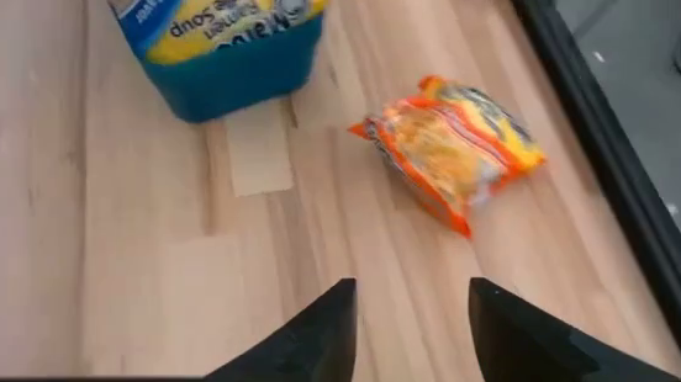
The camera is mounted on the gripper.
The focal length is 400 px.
Between saying the small blue bin at [232, 78] is on the photo's right and saying it is on the photo's left, which is accurate, the first or the second?
1. the first
2. the second
2. the second
Relative to the small blue bin at [232, 78], is the camera's pointing error a leftward one?
1. no
2. yes
1. no
Which image half, right or left, should the arm drop a lid in so it shares a side with the orange-trimmed noodle packet at [452, 142]?
1. left
2. right
2. right
